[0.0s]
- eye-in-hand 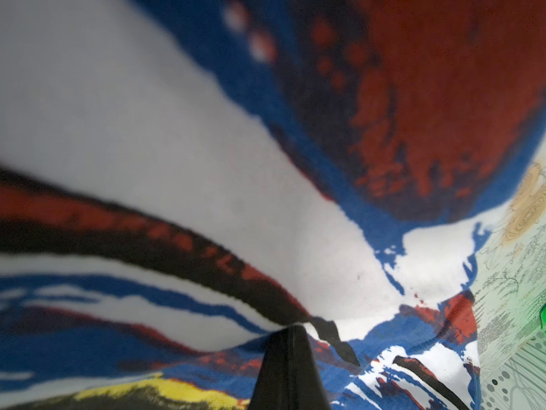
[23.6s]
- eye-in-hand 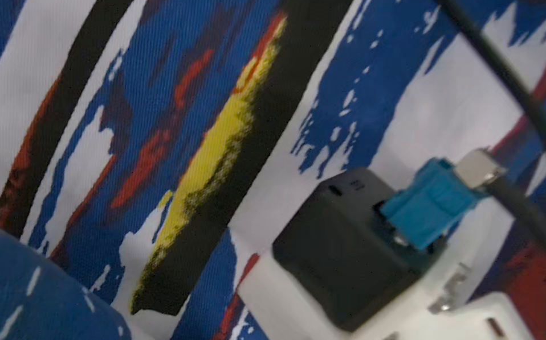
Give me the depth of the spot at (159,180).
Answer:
13.6 centimeters
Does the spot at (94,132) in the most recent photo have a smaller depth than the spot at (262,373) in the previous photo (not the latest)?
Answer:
No
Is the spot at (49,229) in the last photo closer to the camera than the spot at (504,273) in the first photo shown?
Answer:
Yes
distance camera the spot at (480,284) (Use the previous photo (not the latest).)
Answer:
17.4 centimeters
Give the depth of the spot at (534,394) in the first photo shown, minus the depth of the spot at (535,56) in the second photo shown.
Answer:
33.1 centimeters
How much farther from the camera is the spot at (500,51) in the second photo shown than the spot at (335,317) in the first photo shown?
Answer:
6.7 centimeters
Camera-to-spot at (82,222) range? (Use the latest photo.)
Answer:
12.9 centimeters
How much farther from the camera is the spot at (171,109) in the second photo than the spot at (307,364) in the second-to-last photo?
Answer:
6.4 centimeters
